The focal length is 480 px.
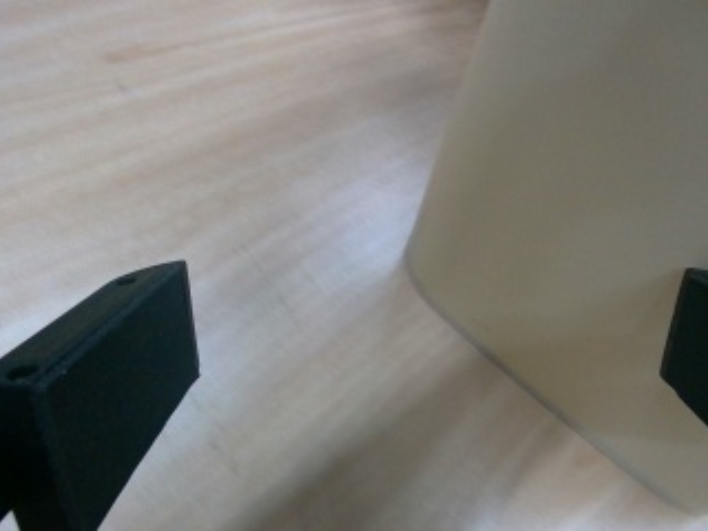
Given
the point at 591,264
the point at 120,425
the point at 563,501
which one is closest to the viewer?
the point at 120,425

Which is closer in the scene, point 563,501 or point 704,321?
point 704,321

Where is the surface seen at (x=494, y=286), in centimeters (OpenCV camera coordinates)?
(4.2, 0.6, 14.2)

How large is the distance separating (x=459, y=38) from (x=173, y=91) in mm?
140

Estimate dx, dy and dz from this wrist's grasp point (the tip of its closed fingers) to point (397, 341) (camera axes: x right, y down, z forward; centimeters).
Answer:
(-0.3, 1.8, 4.6)

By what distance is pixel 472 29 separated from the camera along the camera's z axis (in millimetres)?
244

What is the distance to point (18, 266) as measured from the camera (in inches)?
6.11

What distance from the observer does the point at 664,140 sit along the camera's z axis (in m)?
0.08

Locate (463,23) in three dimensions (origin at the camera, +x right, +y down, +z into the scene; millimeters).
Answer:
(57, -126, 246)

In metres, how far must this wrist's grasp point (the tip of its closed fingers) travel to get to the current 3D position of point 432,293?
0.05

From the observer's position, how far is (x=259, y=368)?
14.9 centimetres

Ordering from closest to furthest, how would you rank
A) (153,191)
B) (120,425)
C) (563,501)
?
(120,425) < (563,501) < (153,191)

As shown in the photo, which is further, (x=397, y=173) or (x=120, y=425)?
(x=397, y=173)

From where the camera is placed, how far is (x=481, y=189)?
0.378ft

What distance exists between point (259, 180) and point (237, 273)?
0.04 meters

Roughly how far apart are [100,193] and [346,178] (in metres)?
0.09

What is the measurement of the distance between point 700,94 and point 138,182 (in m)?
0.17

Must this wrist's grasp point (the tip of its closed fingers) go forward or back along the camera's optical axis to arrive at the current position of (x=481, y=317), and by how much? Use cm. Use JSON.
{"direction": "forward", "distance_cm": 4.1}

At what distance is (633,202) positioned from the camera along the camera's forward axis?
0.290ft

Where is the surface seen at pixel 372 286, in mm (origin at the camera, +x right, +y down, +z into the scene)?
(7, 7, 167)

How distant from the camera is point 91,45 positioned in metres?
0.20

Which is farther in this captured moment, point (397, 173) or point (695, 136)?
point (397, 173)

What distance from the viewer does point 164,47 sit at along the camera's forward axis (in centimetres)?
20.9

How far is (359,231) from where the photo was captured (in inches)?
6.97

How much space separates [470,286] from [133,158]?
0.13 meters

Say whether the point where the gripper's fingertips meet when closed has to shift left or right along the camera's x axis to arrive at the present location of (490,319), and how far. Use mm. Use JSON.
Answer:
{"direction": "right", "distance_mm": 26}

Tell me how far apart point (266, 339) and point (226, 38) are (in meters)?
0.14
